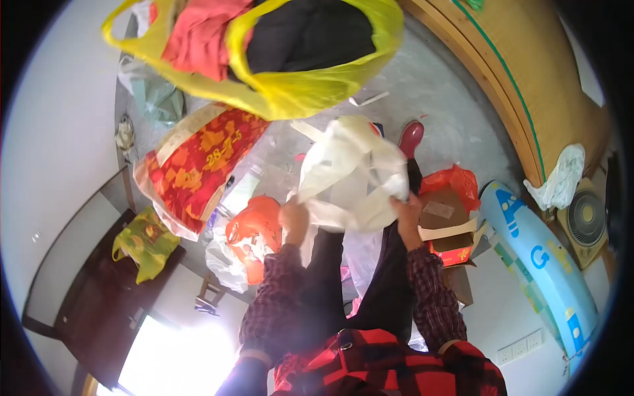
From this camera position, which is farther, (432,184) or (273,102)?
(432,184)

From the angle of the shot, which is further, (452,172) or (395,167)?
(452,172)

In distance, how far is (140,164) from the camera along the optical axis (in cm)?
43.7

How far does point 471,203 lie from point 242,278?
1469 mm

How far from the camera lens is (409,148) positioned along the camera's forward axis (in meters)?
0.685

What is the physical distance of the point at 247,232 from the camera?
919 mm

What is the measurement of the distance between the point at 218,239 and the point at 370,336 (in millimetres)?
1385

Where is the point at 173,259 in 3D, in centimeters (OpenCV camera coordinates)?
(-123.4, 50.7, 150.0)

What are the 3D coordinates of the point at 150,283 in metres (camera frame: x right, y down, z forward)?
(-1.425, 0.715, 1.318)

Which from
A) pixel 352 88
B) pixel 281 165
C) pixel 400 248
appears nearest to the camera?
pixel 352 88

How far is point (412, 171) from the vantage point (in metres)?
0.627

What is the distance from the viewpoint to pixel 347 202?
52.6 cm

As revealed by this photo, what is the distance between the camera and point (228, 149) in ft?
2.099

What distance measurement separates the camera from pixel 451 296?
0.309 metres

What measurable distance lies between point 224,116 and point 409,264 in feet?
2.341

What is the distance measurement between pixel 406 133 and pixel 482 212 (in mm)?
623

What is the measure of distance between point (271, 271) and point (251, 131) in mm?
543

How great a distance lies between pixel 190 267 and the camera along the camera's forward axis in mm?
1797

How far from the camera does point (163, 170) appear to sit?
1.488 feet

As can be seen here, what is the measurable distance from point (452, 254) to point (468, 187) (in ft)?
1.078

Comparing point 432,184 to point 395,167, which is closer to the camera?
point 395,167

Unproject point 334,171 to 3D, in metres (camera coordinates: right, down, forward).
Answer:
(0.064, -0.081, 0.518)

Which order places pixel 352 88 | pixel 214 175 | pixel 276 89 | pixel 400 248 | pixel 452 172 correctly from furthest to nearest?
pixel 452 172 > pixel 214 175 > pixel 400 248 > pixel 352 88 > pixel 276 89
